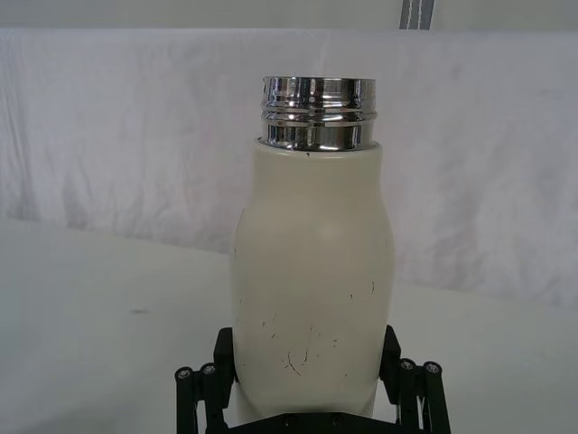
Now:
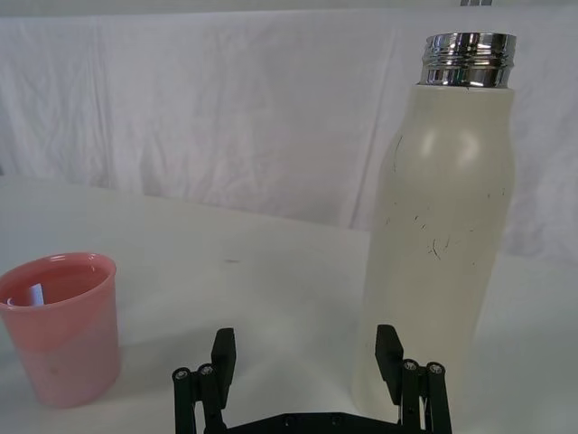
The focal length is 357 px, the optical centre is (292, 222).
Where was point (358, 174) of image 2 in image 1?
hidden
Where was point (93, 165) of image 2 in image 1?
[9, 191]
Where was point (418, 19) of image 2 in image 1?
[349, 41]
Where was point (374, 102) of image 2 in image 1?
hidden
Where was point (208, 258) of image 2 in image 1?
[114, 307]
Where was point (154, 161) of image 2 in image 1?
[78, 188]
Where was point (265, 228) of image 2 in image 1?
[192, 265]
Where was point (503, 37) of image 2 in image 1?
[354, 83]
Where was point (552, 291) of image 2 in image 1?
[490, 334]
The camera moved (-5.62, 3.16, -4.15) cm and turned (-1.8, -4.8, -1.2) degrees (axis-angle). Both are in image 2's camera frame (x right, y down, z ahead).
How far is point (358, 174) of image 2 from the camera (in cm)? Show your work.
In image 1: hidden, so can't triangulate
Depth ≈ 57.3 cm
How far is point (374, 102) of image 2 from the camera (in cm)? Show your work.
In image 1: hidden, so can't triangulate
Depth ≈ 52.9 cm
